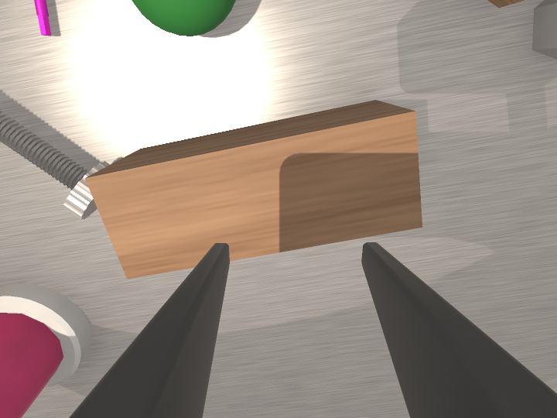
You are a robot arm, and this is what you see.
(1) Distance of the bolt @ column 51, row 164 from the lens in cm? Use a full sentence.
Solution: The camera sees the bolt @ column 51, row 164 at a depth of 20.9 cm.
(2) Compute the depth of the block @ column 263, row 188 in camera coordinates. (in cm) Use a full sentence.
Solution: The block @ column 263, row 188 is at a depth of 16.7 cm.
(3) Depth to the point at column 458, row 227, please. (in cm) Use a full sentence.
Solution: Measured from the camera, the point at column 458, row 227 is 25.0 cm away.
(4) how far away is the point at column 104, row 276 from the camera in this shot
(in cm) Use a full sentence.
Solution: The z-distance from the camera to the point at column 104, row 276 is 26.8 cm.
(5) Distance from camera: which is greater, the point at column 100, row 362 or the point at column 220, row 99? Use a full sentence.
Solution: Given the point at column 100, row 362 and the point at column 220, row 99, the farther one from the lens is the point at column 100, row 362.
